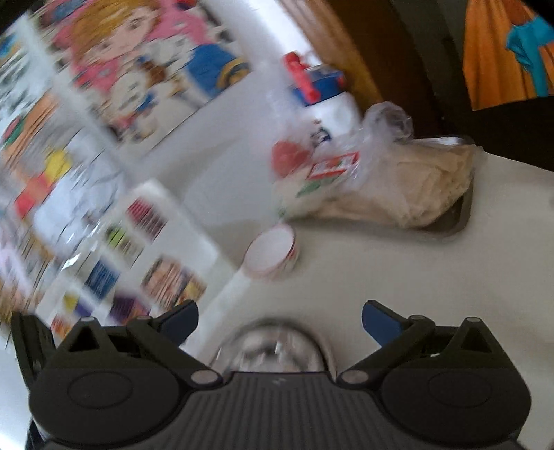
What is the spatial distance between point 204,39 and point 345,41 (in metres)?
0.233

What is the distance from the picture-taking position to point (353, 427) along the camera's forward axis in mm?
39

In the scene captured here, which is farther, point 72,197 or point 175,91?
point 175,91

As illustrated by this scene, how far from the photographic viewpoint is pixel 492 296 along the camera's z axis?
17.9 cm

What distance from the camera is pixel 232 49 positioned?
34.8cm

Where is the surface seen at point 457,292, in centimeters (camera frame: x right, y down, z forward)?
(17.7, 5.2, 20.8)

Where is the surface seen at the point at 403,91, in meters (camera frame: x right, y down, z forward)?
(0.251, -0.301, 0.413)

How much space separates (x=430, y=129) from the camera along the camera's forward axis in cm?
50.0

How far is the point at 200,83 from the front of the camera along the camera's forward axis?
0.339 meters

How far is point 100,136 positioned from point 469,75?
777 mm

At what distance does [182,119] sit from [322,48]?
26.3 centimetres

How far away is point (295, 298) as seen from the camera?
33.4cm

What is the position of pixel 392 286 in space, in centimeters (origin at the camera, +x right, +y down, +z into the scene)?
(12.4, 5.1, 26.1)

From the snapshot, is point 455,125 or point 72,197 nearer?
point 72,197

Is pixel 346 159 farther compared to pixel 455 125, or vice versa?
pixel 455 125

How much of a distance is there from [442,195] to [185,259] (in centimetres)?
37.4

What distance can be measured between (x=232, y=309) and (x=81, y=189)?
29.5 centimetres

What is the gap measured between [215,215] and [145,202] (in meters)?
0.117

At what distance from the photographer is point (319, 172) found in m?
0.362

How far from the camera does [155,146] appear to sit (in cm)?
32.7

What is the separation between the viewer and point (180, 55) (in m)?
0.305
